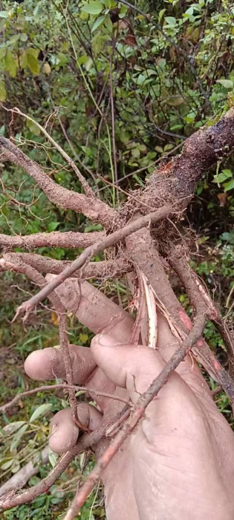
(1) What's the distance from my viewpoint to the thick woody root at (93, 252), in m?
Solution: 0.297 meters
